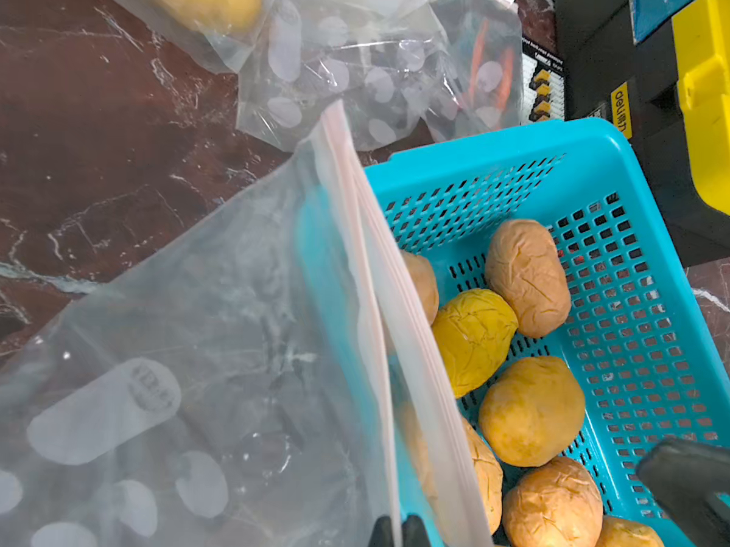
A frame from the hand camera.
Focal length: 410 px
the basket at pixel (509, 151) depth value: 244 mm
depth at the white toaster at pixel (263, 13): Not in the image
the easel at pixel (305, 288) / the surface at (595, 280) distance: No easel in this image
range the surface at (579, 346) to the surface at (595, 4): 321 mm
